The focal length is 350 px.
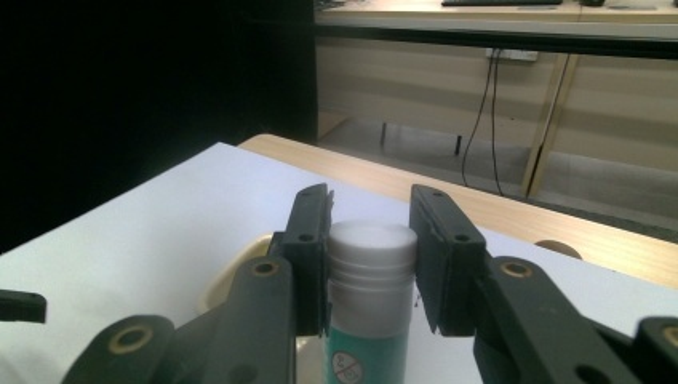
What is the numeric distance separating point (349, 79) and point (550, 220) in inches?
53.64

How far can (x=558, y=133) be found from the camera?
1.320 m

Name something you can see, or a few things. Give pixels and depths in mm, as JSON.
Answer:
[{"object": "tube", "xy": [371, 277], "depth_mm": 87}]

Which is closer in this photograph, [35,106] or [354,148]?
[35,106]

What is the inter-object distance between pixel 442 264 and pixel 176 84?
1253 mm

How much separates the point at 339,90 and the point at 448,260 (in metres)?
1.721

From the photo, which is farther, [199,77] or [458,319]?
[199,77]

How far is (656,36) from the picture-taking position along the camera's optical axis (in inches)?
30.64

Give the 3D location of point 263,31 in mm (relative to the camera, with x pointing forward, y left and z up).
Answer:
(1261, 274, 583)

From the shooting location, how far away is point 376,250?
0.285 feet

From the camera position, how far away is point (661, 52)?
0.774m

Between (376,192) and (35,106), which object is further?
(35,106)

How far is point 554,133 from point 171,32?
55.23 inches

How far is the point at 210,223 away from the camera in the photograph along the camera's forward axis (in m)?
0.442

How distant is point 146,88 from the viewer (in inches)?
41.30

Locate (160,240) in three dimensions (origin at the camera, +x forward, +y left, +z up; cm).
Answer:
(42.2, 21.6, -6.0)

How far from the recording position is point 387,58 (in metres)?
1.500

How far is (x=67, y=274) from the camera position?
38.6 cm
